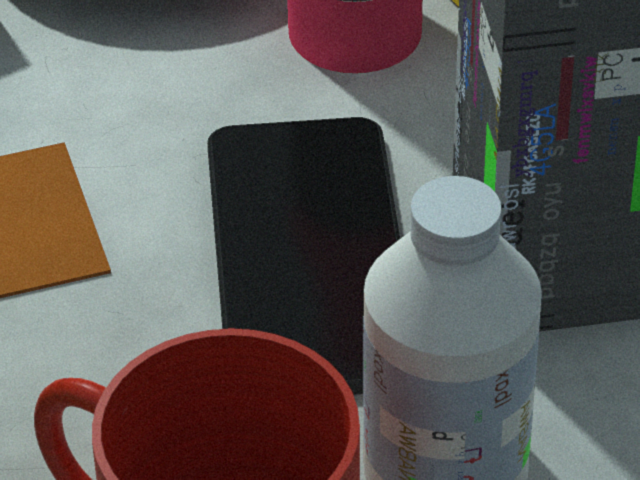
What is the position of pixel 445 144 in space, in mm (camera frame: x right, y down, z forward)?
(53, -41, 1021)

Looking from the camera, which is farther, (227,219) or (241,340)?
(227,219)

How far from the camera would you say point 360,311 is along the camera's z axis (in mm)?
939

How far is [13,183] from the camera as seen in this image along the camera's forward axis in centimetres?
100.4

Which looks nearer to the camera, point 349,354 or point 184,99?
point 349,354

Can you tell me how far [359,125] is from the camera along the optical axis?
101.8cm

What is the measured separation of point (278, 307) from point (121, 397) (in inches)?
6.03

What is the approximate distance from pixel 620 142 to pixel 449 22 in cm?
21.9

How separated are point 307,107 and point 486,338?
10.10 inches

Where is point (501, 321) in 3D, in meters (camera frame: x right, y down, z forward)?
(0.061, 0.027, 0.809)

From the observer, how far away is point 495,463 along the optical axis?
0.85 metres

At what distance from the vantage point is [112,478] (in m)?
0.76

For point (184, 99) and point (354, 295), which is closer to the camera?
point (354, 295)

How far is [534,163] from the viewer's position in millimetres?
877

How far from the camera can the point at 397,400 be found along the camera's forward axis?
832 millimetres

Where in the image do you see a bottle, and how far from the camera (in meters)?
(450, 344), 0.806 meters

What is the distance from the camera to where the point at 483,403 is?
826 millimetres

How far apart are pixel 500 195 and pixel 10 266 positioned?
21.0cm
